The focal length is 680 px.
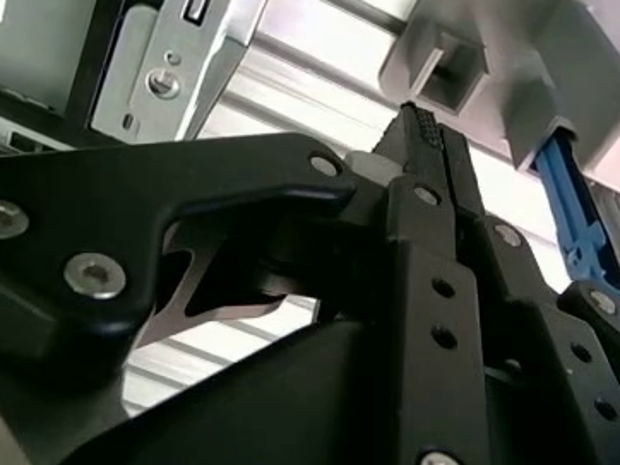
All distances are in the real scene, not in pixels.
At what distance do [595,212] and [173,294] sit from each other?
21.3 cm

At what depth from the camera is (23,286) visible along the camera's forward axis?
70mm

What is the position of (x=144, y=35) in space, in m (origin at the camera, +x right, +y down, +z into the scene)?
(-0.046, -0.055, 0.190)

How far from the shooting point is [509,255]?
0.116 meters

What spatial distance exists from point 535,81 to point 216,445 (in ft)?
1.070

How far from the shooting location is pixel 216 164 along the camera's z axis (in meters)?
0.100

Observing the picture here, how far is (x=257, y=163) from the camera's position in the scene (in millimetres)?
105

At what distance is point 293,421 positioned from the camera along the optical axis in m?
0.073

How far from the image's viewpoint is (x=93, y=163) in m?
0.089

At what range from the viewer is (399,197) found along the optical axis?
4.49 inches

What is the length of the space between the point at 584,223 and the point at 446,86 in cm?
10.5

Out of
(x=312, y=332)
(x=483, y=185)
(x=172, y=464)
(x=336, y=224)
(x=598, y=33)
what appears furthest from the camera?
(x=483, y=185)

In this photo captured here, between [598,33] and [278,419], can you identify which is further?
[598,33]

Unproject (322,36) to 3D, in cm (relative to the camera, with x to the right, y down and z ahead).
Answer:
(0.7, -10.4, 35.6)

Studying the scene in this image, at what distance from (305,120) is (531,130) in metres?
0.126

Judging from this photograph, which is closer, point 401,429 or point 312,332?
point 401,429

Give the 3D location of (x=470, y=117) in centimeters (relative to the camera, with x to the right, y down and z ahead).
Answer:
(8.9, -6.4, 36.7)

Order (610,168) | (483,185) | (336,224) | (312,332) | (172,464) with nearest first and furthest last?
(172,464), (312,332), (336,224), (610,168), (483,185)

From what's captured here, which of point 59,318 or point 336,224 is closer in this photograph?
point 59,318

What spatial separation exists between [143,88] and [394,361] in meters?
0.146

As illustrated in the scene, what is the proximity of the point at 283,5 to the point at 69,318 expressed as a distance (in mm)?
307

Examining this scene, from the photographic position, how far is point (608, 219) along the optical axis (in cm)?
26.5

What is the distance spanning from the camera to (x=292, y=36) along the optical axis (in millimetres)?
358
